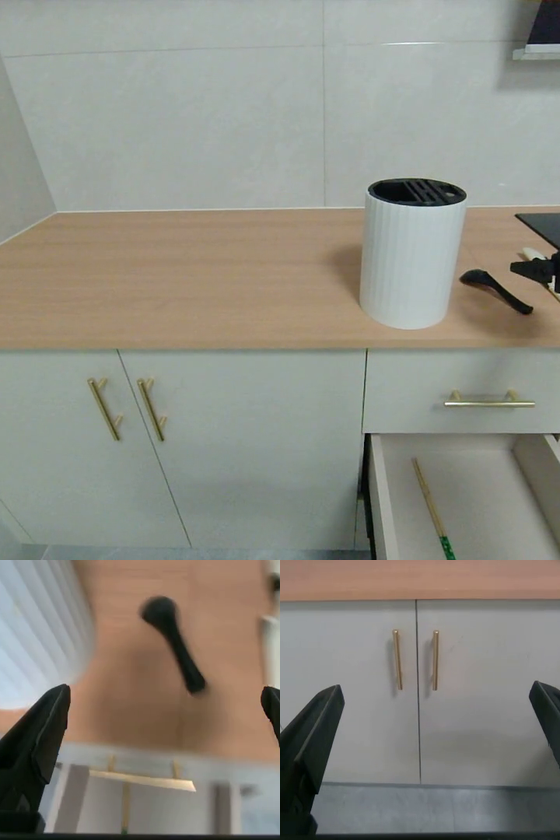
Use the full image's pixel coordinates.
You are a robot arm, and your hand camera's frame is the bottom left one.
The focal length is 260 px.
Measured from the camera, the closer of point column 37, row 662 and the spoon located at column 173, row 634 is point column 37, row 662.
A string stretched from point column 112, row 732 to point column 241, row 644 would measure 7.5 inches.
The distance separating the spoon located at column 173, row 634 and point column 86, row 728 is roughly 6.0 inches.
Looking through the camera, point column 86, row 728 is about 10.6 inches away.
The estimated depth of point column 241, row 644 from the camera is 12.3 inches.
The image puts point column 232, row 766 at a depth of 9.7 inches.
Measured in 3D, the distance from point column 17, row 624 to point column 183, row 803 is 20.9 inches.
